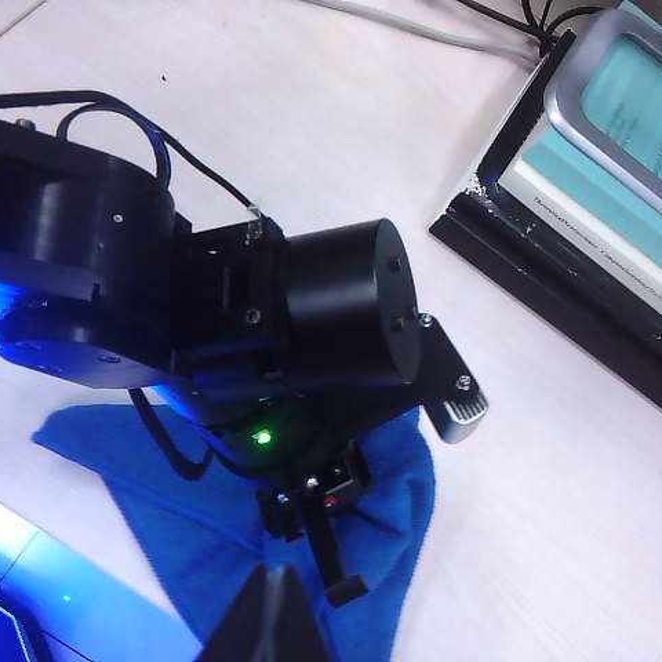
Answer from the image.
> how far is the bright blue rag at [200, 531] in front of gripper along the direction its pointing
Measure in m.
About 0.188 m, forward only.
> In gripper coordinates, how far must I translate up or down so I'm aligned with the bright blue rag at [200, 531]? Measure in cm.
The up/down offset of the bright blue rag at [200, 531] from the tool axis, in the gripper's own frame, is 21.2 cm down.
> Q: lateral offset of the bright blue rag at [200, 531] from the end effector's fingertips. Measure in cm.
7.2 cm to the left to line up with the bright blue rag at [200, 531].
